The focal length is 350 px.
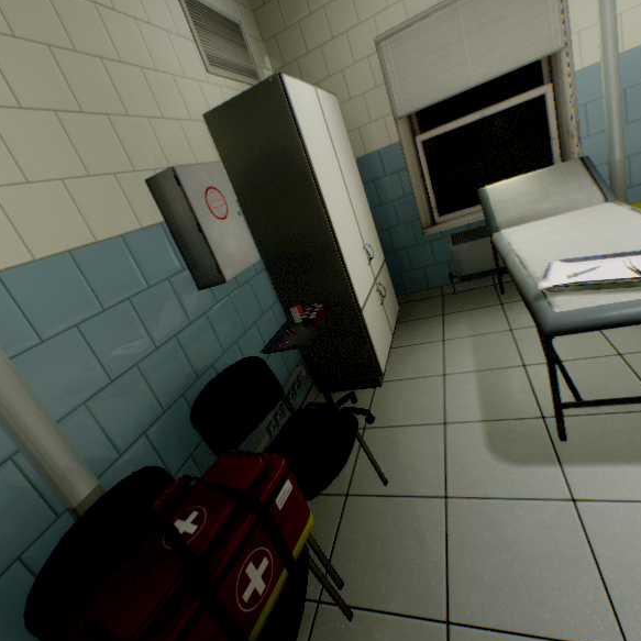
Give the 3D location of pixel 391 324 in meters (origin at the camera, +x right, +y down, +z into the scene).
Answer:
(0.64, 0.03, 3.16)

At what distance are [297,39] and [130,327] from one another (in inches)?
124

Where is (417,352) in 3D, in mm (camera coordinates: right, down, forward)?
(796, 259, 2926)

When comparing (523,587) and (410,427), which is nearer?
(523,587)

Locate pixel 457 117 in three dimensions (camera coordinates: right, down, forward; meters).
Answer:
(1.26, -1.87, 3.20)

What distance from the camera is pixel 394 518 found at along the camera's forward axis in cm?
167

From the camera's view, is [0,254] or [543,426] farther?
[543,426]

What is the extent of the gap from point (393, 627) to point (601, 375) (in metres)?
1.72

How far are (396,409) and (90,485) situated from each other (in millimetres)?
1746

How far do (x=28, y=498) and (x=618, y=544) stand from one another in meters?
1.97

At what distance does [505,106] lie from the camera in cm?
302

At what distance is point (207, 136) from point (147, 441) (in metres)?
1.81

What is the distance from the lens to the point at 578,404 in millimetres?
1639

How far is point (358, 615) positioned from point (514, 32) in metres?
3.83

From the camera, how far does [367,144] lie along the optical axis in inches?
132

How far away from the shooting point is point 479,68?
2.84 meters

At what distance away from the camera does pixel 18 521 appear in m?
1.02

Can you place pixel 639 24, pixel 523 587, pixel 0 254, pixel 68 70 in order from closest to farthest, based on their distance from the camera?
1. pixel 0 254
2. pixel 523 587
3. pixel 68 70
4. pixel 639 24

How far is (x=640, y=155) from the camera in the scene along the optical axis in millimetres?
2835

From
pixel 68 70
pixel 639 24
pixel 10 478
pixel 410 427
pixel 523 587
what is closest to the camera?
pixel 10 478

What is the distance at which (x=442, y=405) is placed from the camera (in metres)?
2.25

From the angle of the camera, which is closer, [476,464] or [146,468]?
[146,468]

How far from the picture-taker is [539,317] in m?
1.48
